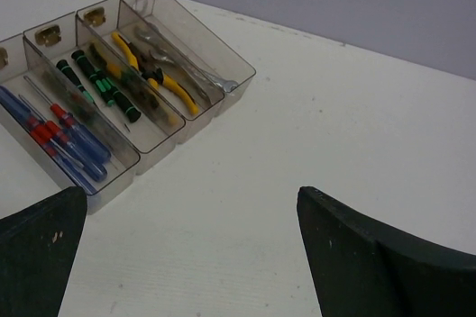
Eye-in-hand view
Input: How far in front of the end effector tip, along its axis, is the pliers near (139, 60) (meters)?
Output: 0.369 meters.
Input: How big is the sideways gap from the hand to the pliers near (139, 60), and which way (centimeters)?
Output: Left 9.3 centimeters.
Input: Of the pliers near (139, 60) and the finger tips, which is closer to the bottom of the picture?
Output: The finger tips.
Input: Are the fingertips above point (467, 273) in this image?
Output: Yes.
